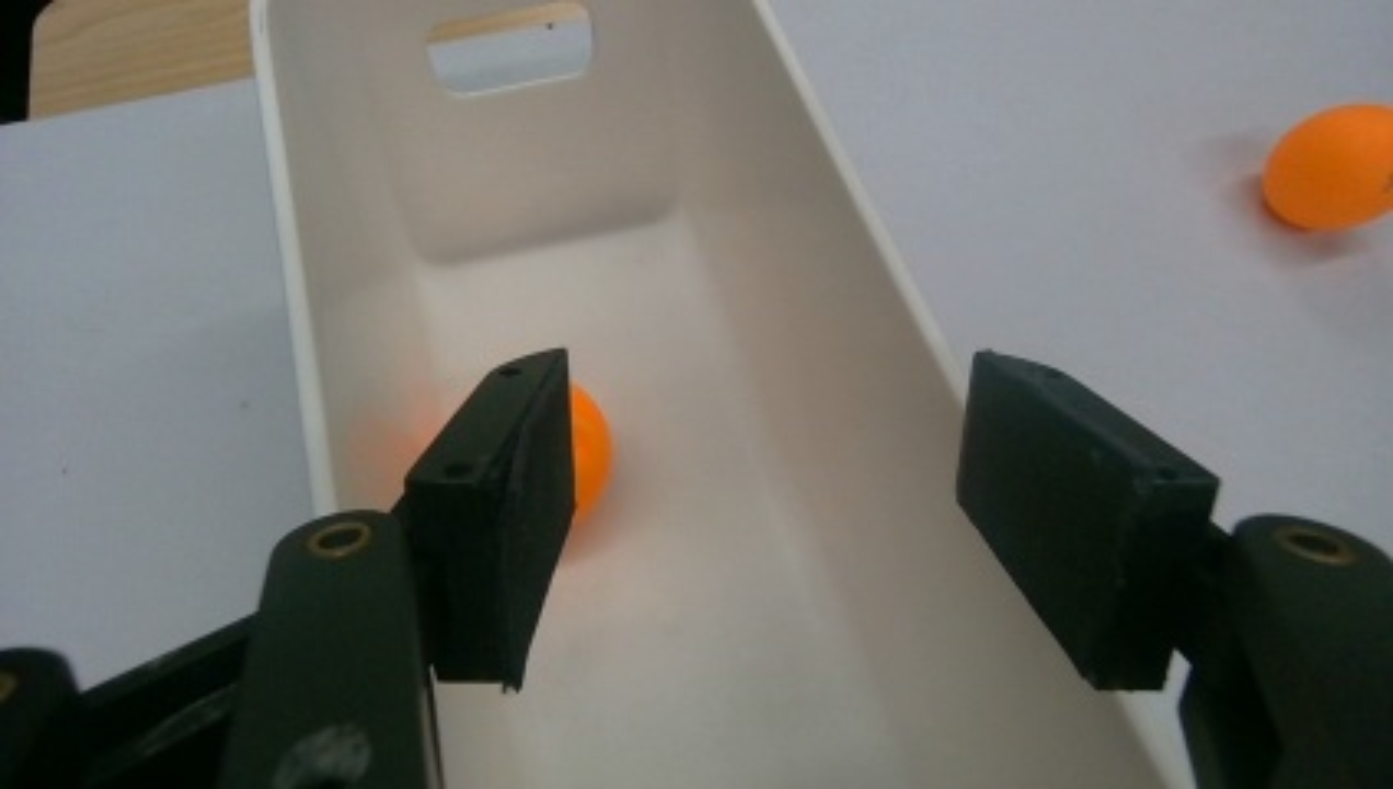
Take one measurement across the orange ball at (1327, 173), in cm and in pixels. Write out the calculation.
Real size ~ 3.8 cm
Endpoints: (1327, 110), (1327, 228)
Apparent size = 228 - 110 = 118 px
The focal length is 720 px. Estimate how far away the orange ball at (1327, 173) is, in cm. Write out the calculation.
Distance from the camera = focal length * real size / apparent size = 720 * 3.8 / 118 = 23.2 cm
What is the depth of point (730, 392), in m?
0.21
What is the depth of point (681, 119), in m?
0.20
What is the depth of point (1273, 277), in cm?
24.3
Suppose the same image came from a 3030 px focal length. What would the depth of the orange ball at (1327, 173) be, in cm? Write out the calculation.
Distance from the camera = focal length * real size / apparent size = 3030 * 3.8 / 118 = 97.6 cm
